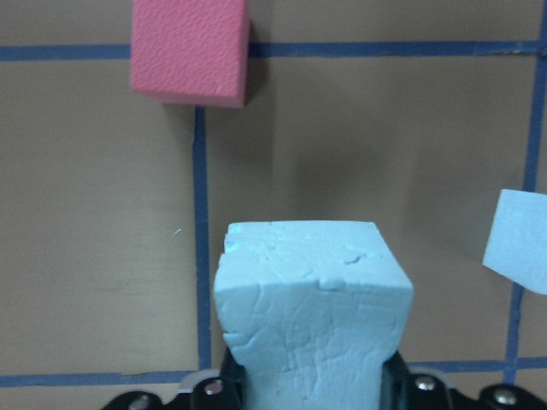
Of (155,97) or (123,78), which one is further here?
(123,78)

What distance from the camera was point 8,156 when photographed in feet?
0.922

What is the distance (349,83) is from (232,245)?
0.597ft

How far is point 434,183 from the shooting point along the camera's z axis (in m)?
0.292

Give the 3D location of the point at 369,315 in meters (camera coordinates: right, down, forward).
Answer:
(0.030, 0.034, 0.125)

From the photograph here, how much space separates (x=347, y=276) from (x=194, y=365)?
0.223m

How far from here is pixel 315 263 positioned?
13.3 centimetres

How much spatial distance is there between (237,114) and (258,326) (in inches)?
7.41

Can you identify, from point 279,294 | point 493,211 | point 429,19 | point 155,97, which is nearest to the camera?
point 279,294

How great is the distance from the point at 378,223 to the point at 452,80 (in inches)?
4.50

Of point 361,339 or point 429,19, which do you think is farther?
point 429,19

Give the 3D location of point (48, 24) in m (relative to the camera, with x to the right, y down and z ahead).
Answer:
(-0.155, -0.124, 0.269)

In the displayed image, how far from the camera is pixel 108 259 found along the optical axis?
0.293 m

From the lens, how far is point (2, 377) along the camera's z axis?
11.98 inches

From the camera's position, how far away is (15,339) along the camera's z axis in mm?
300

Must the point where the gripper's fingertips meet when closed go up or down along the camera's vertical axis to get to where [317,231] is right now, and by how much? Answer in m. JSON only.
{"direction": "up", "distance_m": 0.048}

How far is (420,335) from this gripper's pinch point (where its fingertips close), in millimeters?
183

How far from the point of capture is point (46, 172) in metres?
0.283

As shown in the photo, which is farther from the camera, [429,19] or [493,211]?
[493,211]

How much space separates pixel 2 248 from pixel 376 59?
303 millimetres

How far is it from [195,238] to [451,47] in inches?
8.99

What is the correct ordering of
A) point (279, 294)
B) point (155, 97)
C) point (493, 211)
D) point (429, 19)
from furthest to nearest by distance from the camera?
point (493, 211)
point (429, 19)
point (155, 97)
point (279, 294)

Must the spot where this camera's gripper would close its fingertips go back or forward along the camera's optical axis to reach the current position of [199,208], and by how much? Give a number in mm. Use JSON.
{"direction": "forward", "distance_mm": 130}

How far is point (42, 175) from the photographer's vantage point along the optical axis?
28.4cm

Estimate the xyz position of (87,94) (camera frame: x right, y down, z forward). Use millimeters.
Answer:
(-131, -78, 276)

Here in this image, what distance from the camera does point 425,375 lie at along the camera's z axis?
0.365ft

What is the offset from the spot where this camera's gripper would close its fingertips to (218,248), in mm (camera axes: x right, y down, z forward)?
(-55, -26, 134)
